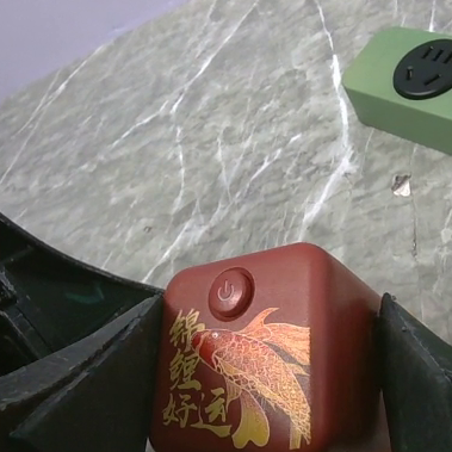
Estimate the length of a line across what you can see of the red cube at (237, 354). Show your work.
Real size ~ 6.2 cm
Edge pixels: (160, 354), (373, 354)
Size in the image = 373 - 160 = 213 px
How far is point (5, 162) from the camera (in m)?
0.60
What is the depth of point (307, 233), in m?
0.30
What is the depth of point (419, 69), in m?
0.27
